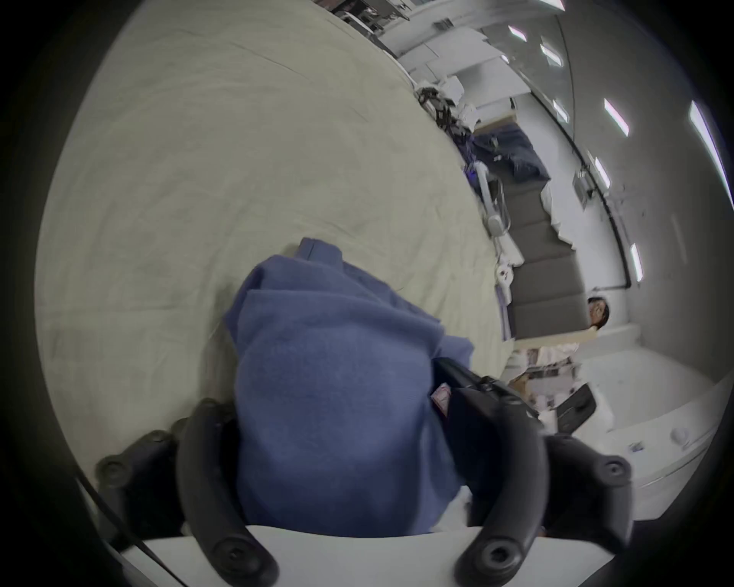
Prompt: Please determine how far apart the surface at (x=355, y=259) and the surface at (x=522, y=344) are. Answer in a sentence.
Response: The direct distance between the surface at (x=355, y=259) and the surface at (x=522, y=344) works out to 37.9 inches.

Prompt: How far away from the viewer does the surface at (x=366, y=112) sit? Answer in a sentence.
Response: Along the camera's viewing axis, the surface at (x=366, y=112) is 8.0 inches out.

Prompt: closest to cam between the surface at (x=460, y=266) and the surface at (x=522, y=344)? Answer in a sentence.
Response: Comparing the surface at (x=460, y=266) with the surface at (x=522, y=344), the nearer to the camera is the surface at (x=460, y=266).

Prompt: Estimate how far from the lens the surface at (x=355, y=259) is. Answer in a sentence.
Response: The estimated depth of the surface at (x=355, y=259) from the camera is 5.5 inches.

Prompt: Of the two, the surface at (x=212, y=180) and the surface at (x=454, y=265), which one is farther back? Answer in a sentence.
Response: Out of the surface at (x=212, y=180) and the surface at (x=454, y=265), the one further from the camera is the surface at (x=454, y=265).

Prompt: need distance the surface at (x=212, y=180) to the surface at (x=454, y=265)
Answer in a sentence.
Response: The distance of the surface at (x=212, y=180) from the surface at (x=454, y=265) is about 11.6 inches.

